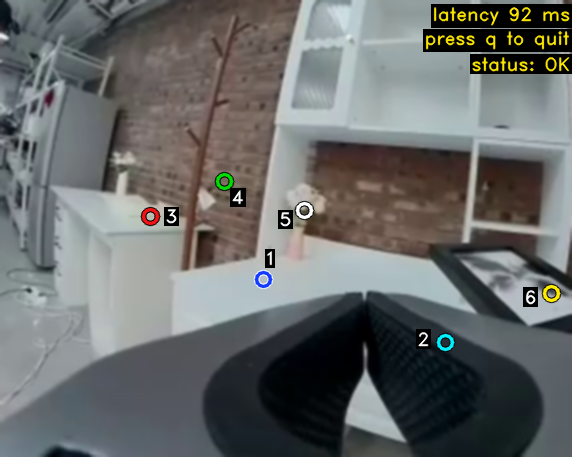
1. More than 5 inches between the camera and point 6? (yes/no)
yes
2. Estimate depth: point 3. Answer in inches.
63.0
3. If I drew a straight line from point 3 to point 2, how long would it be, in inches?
68.6
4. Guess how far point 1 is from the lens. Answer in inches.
36.2
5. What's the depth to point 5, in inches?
41.4
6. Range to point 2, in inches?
2.2
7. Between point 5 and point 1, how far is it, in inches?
11.6
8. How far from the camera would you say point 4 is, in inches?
64.3
